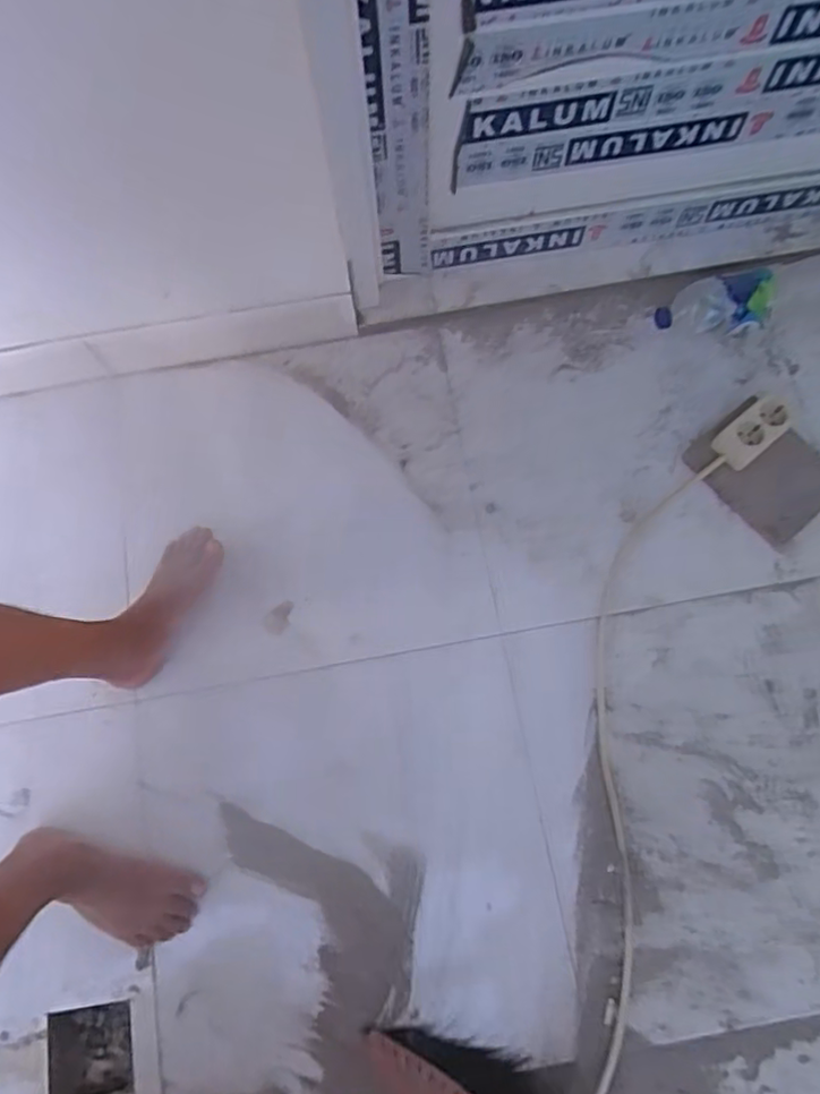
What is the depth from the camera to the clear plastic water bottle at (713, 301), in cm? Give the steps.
Opposite edges: (652, 316), (773, 296)
Physical span across the line of sight ≈ 17.6 cm
Span in the image = sqrt((773 - 652)^2 + (316 - 296)^2) = 123 px
Focal length ≈ 700 px
Depth = focal length * physical span / span in the image = 700 * 17.6 / 123 = 100.2 cm
